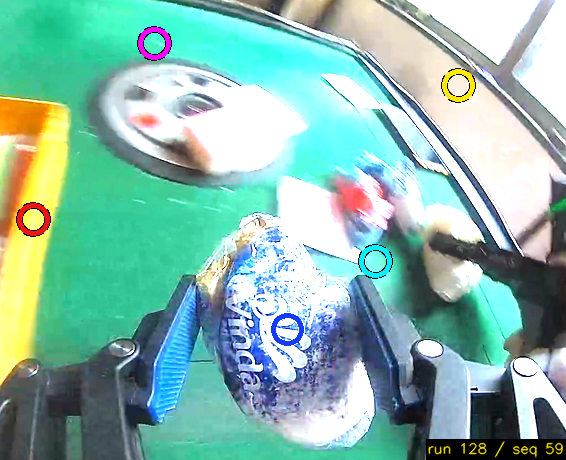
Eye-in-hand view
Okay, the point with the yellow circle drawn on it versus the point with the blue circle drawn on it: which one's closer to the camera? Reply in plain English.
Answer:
Pretty sure it's the point with the blue circle drawn on it.
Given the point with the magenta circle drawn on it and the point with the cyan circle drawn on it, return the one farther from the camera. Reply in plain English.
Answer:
The point with the magenta circle drawn on it is deeper.
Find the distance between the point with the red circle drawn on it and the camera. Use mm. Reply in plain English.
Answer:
The camera is 155 mm from the point with the red circle drawn on it.
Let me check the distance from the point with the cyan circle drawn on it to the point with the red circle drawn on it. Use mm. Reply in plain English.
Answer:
Roughly 277 mm.
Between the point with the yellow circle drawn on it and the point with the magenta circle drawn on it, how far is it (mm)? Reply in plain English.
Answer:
approx 1202 mm
